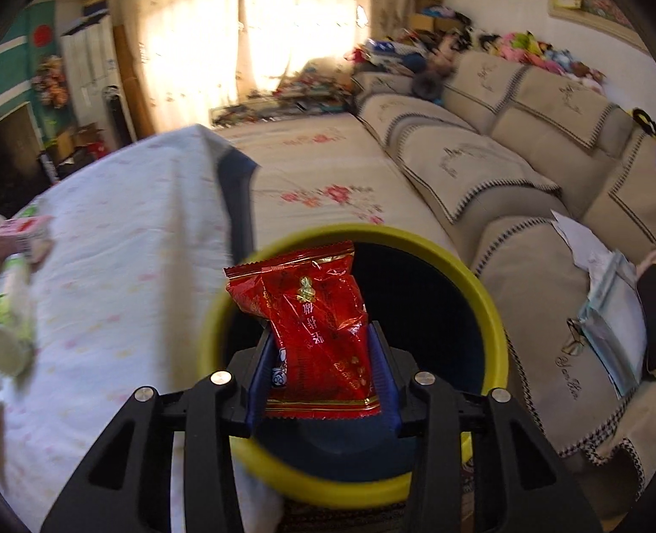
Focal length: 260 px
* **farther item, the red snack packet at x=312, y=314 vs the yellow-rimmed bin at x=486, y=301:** yellow-rimmed bin
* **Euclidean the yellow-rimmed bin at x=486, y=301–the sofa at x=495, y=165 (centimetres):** 84.6
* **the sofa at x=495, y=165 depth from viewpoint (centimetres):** 76.2
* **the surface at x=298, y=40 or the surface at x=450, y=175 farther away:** surface at x=298, y=40
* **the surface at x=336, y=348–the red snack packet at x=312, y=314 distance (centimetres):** 1.9
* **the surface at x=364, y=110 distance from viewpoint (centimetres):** 160.6
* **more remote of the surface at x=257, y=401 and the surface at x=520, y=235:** surface at x=520, y=235
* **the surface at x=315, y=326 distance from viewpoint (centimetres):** 11.1
